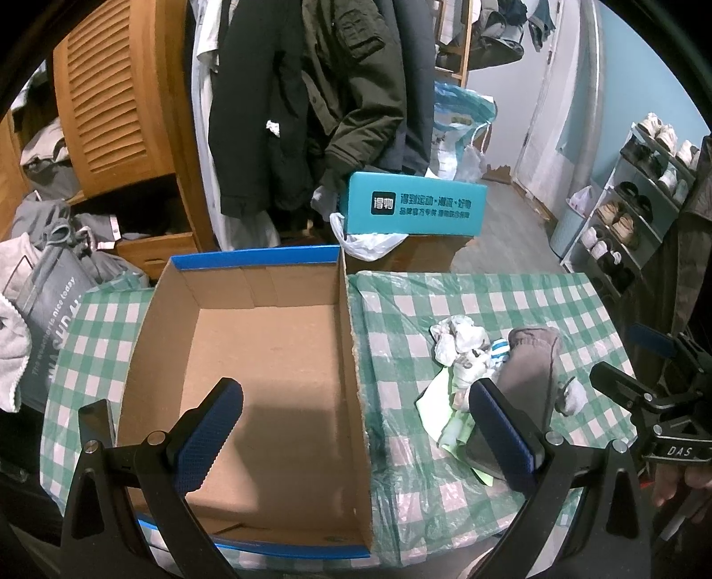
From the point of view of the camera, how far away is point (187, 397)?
291 millimetres

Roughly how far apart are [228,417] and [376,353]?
0.264 m

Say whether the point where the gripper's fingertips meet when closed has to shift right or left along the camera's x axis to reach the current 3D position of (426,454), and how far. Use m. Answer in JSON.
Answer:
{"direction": "right", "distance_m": 0.083}

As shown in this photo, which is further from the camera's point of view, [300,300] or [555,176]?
[555,176]

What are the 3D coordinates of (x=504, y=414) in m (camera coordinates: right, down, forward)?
(0.050, 0.038, 0.075)

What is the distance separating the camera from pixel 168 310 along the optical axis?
0.928 ft

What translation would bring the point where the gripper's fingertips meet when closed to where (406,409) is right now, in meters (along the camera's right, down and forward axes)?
(0.063, 0.096, 0.173)

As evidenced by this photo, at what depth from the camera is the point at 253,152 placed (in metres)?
0.481

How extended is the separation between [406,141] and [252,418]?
60.3 centimetres

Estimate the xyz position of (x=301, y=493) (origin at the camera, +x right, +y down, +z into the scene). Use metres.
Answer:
(-0.058, 0.209, 0.239)

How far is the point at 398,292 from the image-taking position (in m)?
0.414

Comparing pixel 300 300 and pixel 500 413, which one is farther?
pixel 300 300

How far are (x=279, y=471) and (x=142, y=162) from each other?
75.6cm

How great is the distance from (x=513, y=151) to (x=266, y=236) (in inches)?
68.56

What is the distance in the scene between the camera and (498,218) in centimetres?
132.2

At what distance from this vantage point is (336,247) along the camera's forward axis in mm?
305

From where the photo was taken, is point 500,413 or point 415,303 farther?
point 415,303

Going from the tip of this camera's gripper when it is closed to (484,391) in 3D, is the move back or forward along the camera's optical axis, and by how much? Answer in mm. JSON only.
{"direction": "back", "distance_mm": 41}

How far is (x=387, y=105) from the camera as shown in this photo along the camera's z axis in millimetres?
419

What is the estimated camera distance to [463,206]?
0.586 metres

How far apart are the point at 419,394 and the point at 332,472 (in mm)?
143

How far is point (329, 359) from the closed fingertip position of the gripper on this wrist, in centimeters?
22.0

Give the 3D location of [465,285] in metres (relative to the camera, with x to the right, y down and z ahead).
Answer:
(0.188, -0.026, 0.433)

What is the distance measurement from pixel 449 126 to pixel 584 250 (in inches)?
41.71

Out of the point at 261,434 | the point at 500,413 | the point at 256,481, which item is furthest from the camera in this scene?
the point at 261,434

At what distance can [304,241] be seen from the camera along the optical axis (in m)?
0.817

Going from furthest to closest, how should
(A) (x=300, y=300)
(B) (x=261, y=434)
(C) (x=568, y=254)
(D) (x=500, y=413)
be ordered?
1. (C) (x=568, y=254)
2. (A) (x=300, y=300)
3. (B) (x=261, y=434)
4. (D) (x=500, y=413)
